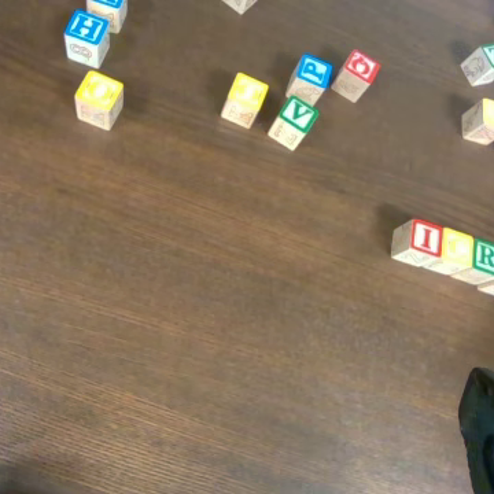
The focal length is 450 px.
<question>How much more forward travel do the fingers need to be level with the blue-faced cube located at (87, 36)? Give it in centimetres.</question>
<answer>34.0 centimetres ahead.</answer>
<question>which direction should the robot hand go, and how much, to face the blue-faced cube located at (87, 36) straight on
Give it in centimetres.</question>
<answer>The move is 10.7 centimetres to the left and 6.8 centimetres up.</answer>
